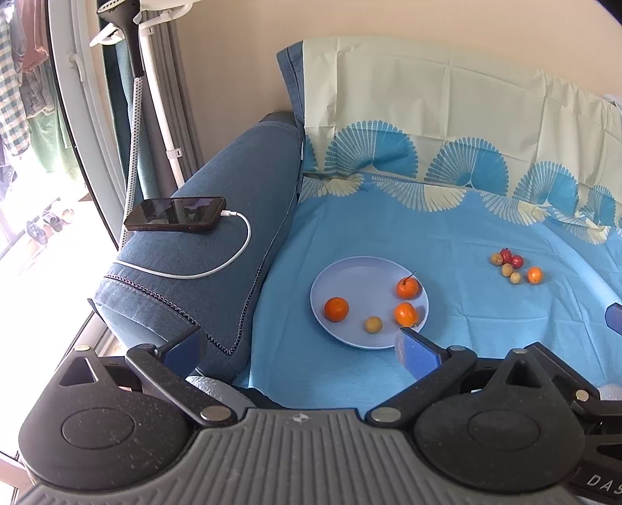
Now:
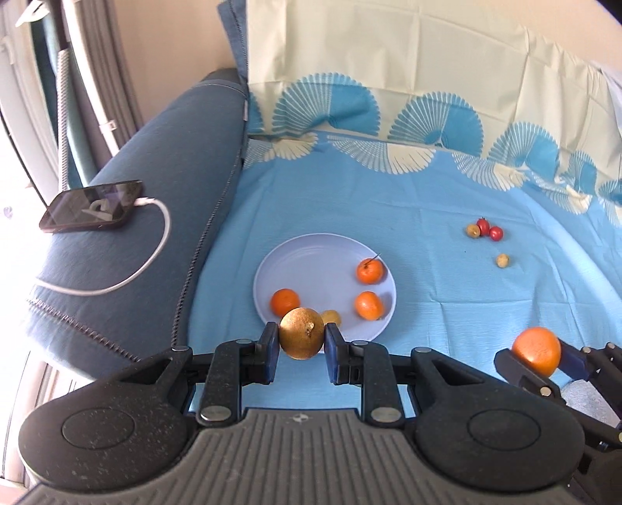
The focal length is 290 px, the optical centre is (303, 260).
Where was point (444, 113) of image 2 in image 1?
[473, 156]
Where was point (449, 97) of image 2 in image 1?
[478, 142]
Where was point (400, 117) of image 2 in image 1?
[435, 160]
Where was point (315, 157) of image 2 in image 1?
[361, 195]
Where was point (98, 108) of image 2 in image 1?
[166, 136]
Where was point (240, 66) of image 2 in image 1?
[296, 110]
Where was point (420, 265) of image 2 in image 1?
[449, 287]
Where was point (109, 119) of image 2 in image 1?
[175, 147]
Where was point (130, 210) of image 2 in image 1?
[216, 218]
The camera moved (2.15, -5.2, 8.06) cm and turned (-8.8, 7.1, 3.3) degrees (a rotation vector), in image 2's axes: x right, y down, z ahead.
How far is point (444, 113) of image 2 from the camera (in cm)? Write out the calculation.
Match in image 1: (473, 156)
Lens distortion: too large to triangulate
Depth by eye ≈ 59.9 cm
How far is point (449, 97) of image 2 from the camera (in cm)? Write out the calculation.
Match in image 1: (478, 142)
Lens distortion: too large to triangulate
Depth by eye ≈ 57.1 cm
